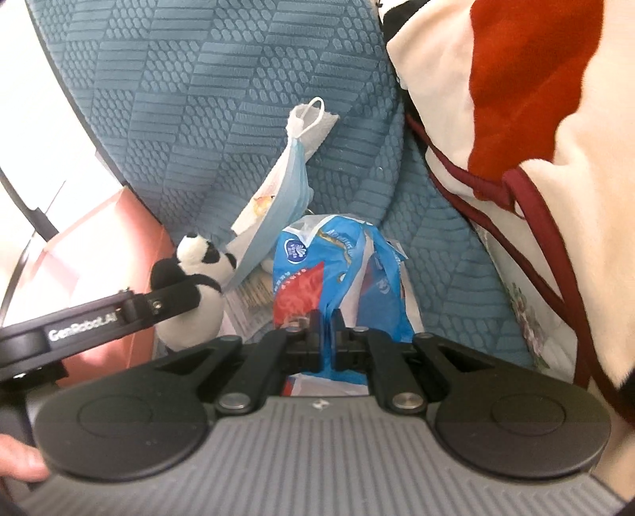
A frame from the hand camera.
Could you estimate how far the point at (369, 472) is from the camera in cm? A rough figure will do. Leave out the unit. 4
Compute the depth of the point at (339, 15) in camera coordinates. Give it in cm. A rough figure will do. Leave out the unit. 23
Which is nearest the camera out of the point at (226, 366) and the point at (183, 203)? point at (226, 366)
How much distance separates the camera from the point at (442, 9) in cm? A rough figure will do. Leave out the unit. 15
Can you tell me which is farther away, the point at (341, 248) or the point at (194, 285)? point at (194, 285)
